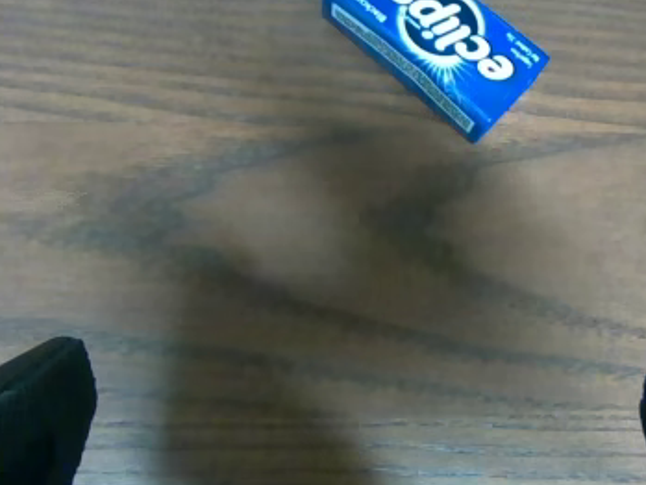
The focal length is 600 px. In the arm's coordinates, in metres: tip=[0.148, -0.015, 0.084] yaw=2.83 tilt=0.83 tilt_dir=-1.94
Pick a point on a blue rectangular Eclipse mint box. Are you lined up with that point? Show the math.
Blue rectangular Eclipse mint box: pixel (435, 36)
Where the gripper would land if lowered vertically: (337, 384)
Offset right in the picture ≈ 0.031 m
Offset up in the picture ≈ 0.114 m
Picture right, in the arm's axes = (cos(yaw), sin(yaw)) = (cos(2.83), sin(2.83)) = (-0.952, 0.307)
Picture up, in the arm's axes = (-sin(yaw), cos(yaw)) = (-0.307, -0.952)
Move = offset right · picture right + offset up · picture up = 0.031 · (-0.952, 0.307) + 0.114 · (-0.307, -0.952) = (-0.065, -0.099) m
Target = tip + move = (0.148, -0.015) + (-0.065, -0.099) = (0.083, -0.114) m
Length of the move = √((-0.065)² + (-0.099)²) = 0.118 m
Lined up (within 0.02 m)? 0.118 ≥ 0.02, so no
